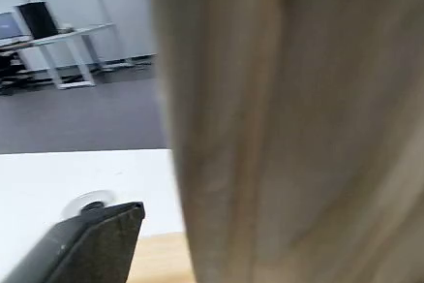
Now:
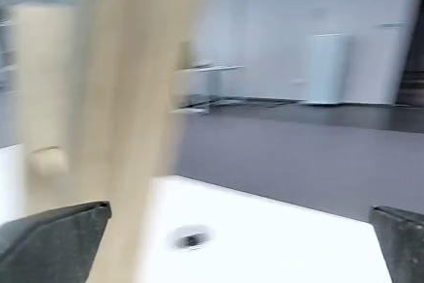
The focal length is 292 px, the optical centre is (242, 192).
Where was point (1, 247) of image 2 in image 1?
on the gripper
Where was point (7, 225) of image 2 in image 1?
on the gripper
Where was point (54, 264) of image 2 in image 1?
on the gripper
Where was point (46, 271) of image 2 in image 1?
on the gripper
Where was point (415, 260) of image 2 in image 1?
on the gripper
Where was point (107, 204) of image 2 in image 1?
on the gripper
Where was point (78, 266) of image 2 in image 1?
on the gripper
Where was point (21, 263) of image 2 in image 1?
on the gripper
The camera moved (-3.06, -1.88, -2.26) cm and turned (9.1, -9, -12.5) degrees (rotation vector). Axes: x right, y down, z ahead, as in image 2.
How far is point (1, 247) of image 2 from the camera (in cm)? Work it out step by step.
Match in image 1: it moves with the camera, so can't triangulate
Estimated depth ≈ 5.8 cm
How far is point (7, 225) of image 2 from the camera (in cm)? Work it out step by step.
Match in image 1: it moves with the camera, so can't triangulate
Estimated depth ≈ 6.5 cm
